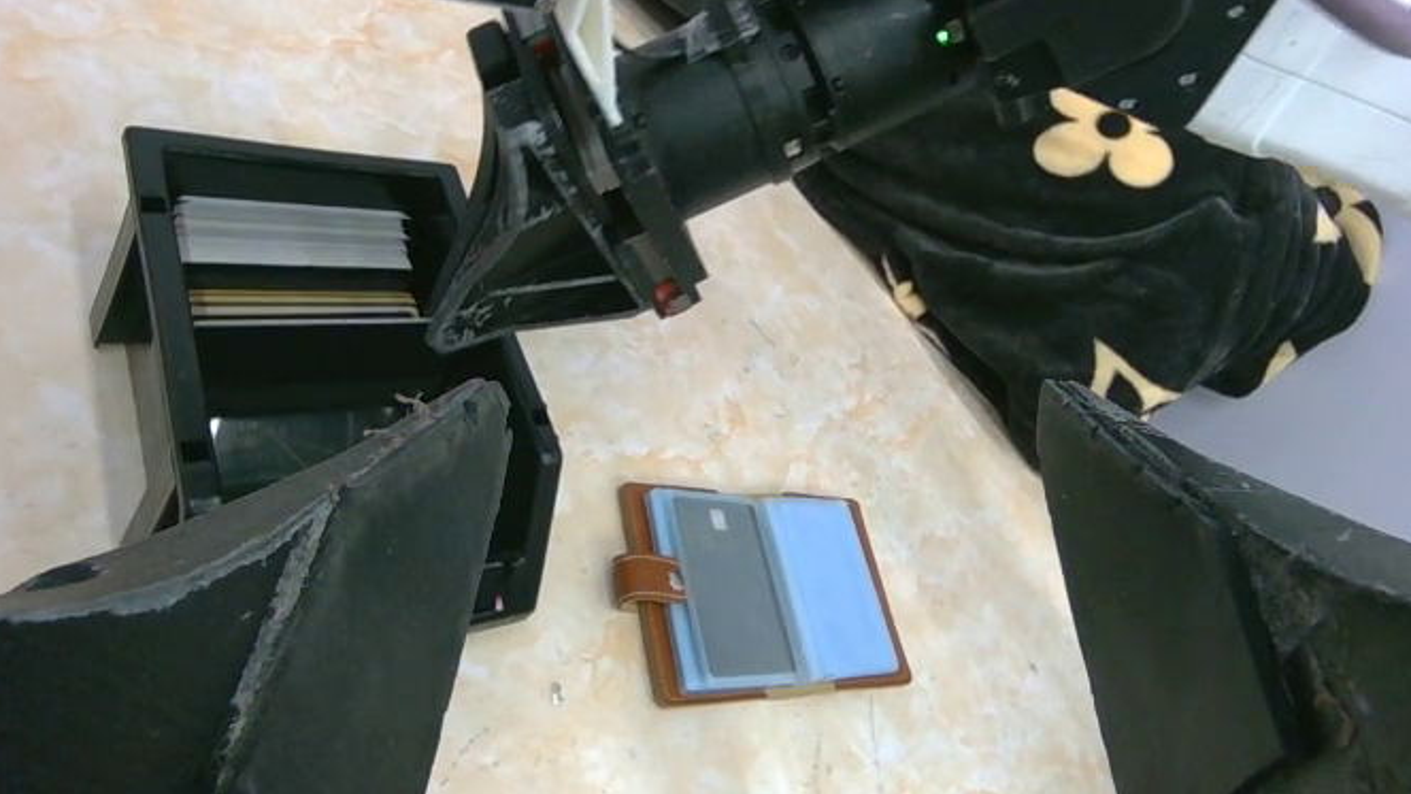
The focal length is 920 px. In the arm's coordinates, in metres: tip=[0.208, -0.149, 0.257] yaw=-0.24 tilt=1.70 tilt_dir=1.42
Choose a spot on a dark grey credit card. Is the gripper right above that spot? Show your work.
Dark grey credit card: pixel (726, 571)
Going straight down, the gripper lands: below the image
Error right in the image ≈ 0.142 m
Error up in the image ≈ 0.142 m
Image right, in the arm's axes = (cos(yaw), sin(yaw)) = (cos(-0.24), sin(-0.24)) = (0.971, -0.238)
Image up, in the arm's axes = (-sin(yaw), cos(yaw)) = (0.238, 0.971)
Move = error right × image right + error up × image up = 0.142 × (0.971, -0.238) + 0.142 × (0.238, 0.971) = (0.172, 0.104) m
Target = tip + move = (0.208, -0.149) + (0.172, 0.104) = (0.380, -0.045) m
Length of the move = √(0.172² + 0.104²) = 0.201 m
Lined up (within 0.02 m)? 0.201 ≥ 0.02, so no
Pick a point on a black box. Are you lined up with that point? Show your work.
Black box: pixel (288, 386)
Going straight down, the gripper lands: below the image
Error right in the image ≈ -0.066 m
Error up in the image ≈ 0.132 m
Image right, in the arm's axes = (cos(yaw), sin(yaw)) = (cos(-0.24), sin(-0.24)) = (0.971, -0.238)
Image up, in the arm's axes = (-sin(yaw), cos(yaw)) = (0.238, 0.971)
Move = error right × image right + error up × image up = -0.066 × (0.971, -0.238) + 0.132 × (0.238, 0.971) = (-0.033, 0.144) m
Target = tip + move = (0.208, -0.149) + (-0.033, 0.144) = (0.175, -0.005) m
Length of the move = √((-0.033)² + 0.144²) = 0.148 m
Lined up (within 0.02 m)? 0.148 ≥ 0.02, so no
